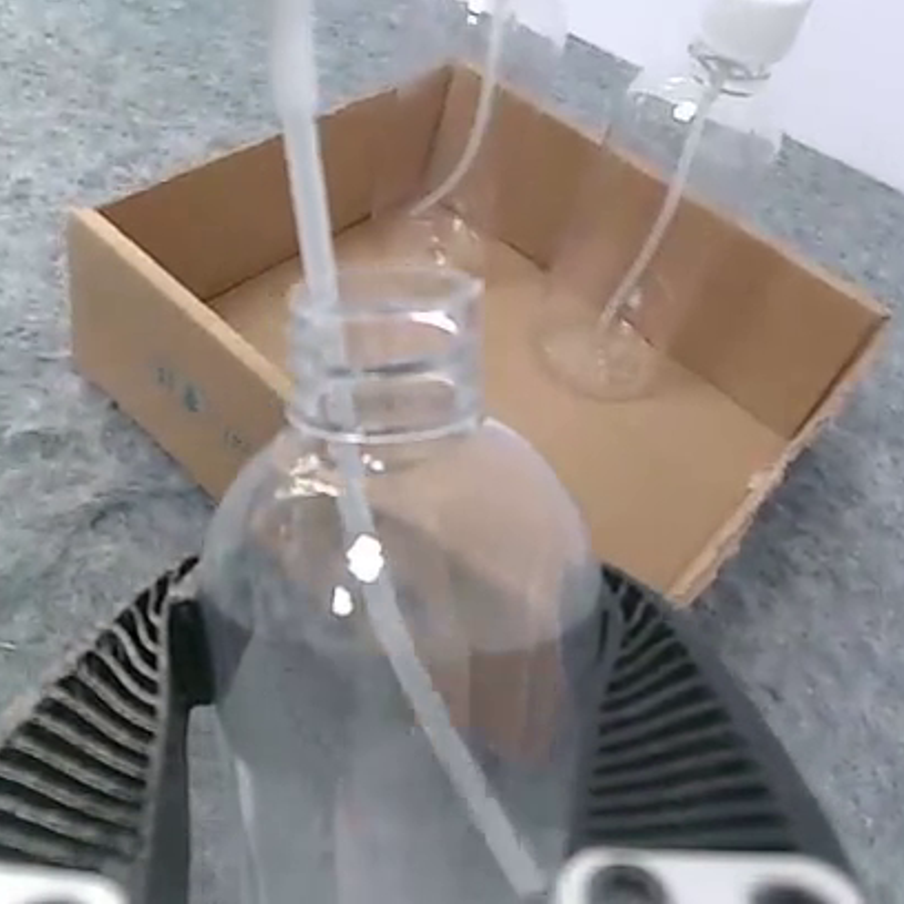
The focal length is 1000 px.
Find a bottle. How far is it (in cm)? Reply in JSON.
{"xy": [406, 650], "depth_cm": 10.0}
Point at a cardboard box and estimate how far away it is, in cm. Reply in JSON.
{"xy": [198, 326], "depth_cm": 21.2}
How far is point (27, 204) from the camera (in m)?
0.313
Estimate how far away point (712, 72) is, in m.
0.238
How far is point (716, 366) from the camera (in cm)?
31.1
